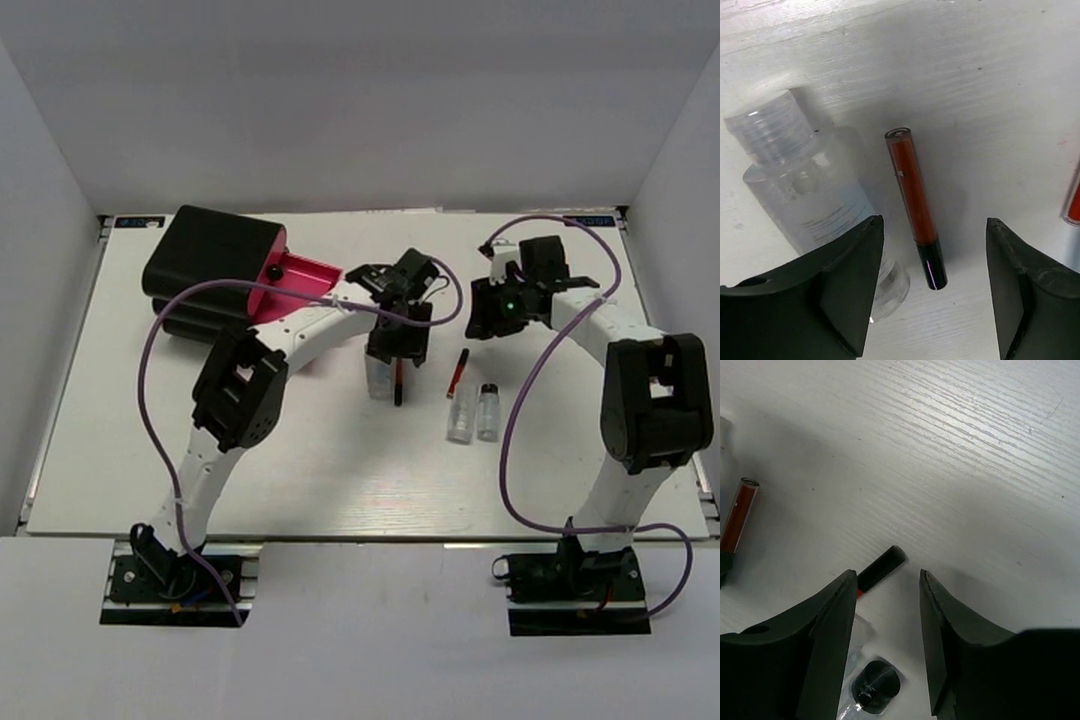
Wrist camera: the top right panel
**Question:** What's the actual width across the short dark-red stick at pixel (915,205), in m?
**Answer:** Roughly 0.012 m.

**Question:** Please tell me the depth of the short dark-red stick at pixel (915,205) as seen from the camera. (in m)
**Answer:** Roughly 0.172 m.

